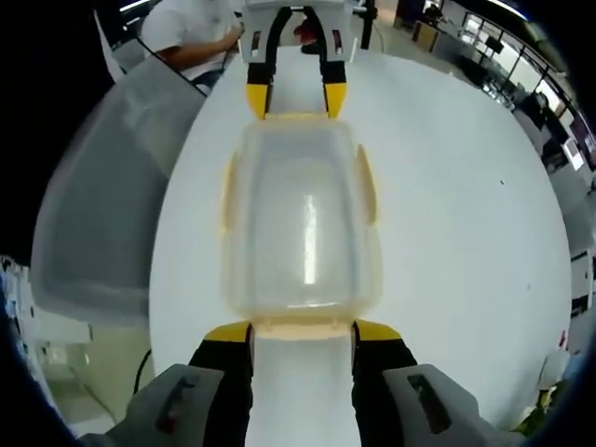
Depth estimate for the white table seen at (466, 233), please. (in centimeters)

20.2cm.

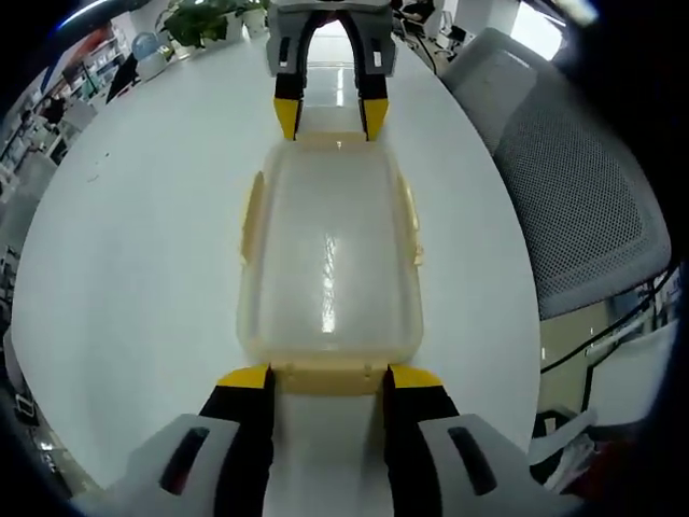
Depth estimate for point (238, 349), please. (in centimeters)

12.5cm.

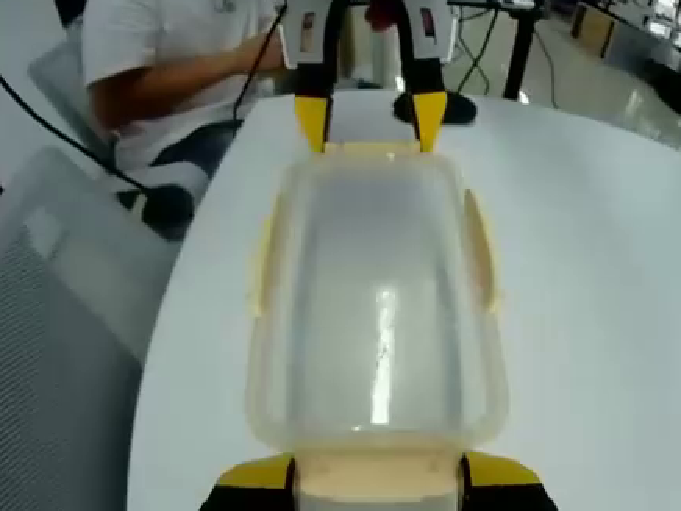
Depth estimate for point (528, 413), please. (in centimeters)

17.2cm.

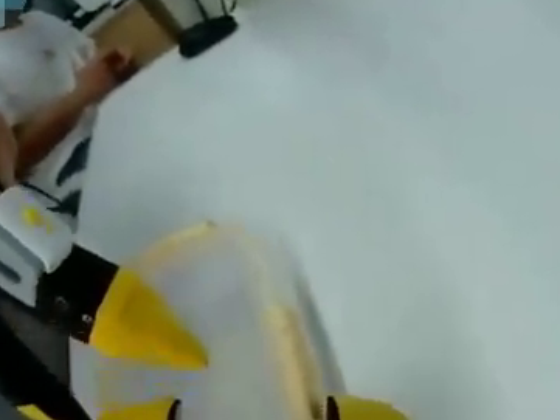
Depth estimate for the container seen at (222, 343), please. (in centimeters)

21.0cm.

